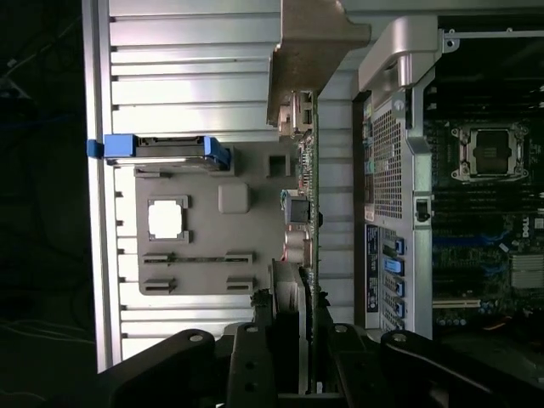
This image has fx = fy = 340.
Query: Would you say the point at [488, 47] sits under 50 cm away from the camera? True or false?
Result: true
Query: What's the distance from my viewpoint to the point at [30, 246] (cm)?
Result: 130.8 cm
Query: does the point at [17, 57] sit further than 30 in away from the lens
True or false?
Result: true
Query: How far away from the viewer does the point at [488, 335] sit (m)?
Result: 0.426 m
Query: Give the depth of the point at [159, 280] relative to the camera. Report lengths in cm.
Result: 45.2 cm
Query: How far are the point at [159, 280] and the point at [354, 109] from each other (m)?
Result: 0.347 m
